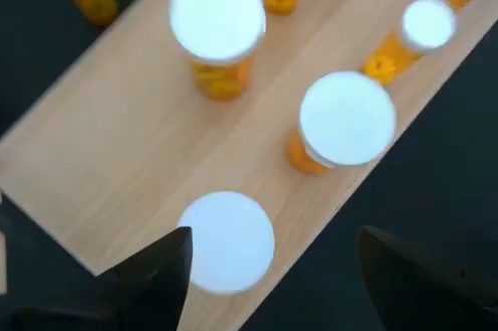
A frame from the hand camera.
How far apart sideways are the gripper tips and the white-capped bottle, and in what direction? -> Left: 0.7 inches.
How far forward must the end effector still travel before its fingertips draw level with the white-capped bottle? -> About 1.2 inches.
